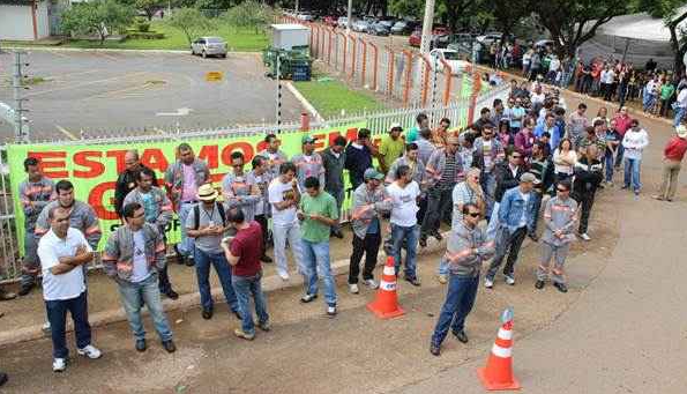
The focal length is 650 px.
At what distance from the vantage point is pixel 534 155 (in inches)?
423

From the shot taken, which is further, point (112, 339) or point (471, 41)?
point (471, 41)

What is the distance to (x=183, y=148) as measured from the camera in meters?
8.14

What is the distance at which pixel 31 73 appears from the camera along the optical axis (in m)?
31.2

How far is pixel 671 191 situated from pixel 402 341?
8967 mm

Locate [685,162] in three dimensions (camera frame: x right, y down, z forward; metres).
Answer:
(9.18, -0.93, 17.52)

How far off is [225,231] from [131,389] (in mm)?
1854

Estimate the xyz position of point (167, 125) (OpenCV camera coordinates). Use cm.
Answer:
(-556, -227, 2063)

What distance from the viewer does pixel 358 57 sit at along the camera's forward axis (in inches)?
1187

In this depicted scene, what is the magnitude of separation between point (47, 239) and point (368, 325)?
359 centimetres

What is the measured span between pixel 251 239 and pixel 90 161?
2903mm

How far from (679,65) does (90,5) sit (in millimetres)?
37582

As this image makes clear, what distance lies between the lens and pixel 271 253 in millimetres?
9640

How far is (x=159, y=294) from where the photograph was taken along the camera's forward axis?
7.25 m

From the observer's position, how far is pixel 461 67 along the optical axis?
29.0 m

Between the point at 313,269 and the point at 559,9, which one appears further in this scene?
the point at 559,9

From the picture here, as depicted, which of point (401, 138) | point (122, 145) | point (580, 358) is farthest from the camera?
point (401, 138)

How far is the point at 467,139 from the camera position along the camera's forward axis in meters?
10.2

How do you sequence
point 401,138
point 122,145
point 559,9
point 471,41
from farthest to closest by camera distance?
point 471,41, point 559,9, point 401,138, point 122,145

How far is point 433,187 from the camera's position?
977 centimetres

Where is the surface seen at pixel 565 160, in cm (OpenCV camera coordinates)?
(377, -63, 1109)

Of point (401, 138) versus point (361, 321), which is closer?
point (361, 321)

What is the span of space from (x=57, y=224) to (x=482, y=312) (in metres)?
4.99
